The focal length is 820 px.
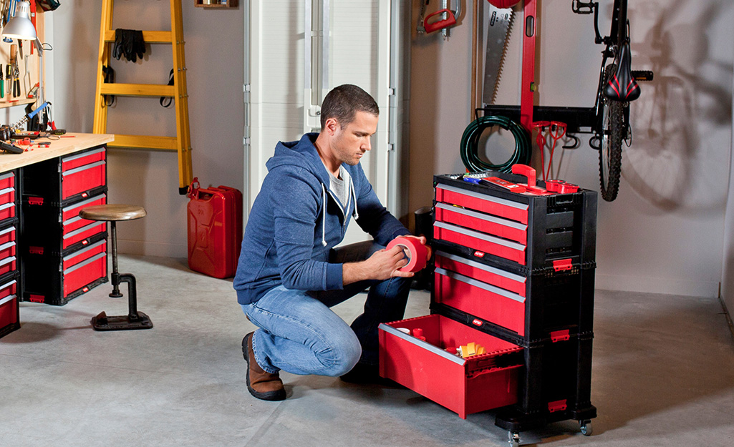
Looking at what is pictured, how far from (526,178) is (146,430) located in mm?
1590

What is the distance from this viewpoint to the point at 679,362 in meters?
3.61

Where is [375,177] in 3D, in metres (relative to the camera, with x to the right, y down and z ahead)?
(0.05, -0.26, 4.61)

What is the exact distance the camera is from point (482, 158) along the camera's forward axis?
4.90 metres

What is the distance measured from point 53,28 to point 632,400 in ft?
13.6

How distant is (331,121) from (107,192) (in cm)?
257

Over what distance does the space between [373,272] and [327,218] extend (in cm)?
34

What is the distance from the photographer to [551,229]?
8.77ft

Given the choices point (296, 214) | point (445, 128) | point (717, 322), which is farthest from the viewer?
point (445, 128)

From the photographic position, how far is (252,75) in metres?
4.65

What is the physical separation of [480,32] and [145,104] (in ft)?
7.14

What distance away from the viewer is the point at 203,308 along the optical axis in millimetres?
4289

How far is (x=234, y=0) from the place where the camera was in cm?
498

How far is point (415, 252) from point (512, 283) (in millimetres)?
354

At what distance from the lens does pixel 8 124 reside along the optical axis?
4.79 metres

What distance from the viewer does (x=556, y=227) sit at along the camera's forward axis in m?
2.67

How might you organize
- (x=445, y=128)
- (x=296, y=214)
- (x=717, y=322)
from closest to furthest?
(x=296, y=214) → (x=717, y=322) → (x=445, y=128)

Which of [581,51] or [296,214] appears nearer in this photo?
[296,214]

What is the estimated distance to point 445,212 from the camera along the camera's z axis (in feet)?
9.92

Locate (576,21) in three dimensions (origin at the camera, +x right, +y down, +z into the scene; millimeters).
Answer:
(1187, -1142, 4617)

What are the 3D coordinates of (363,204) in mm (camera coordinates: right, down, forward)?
(-15, -79, 3316)
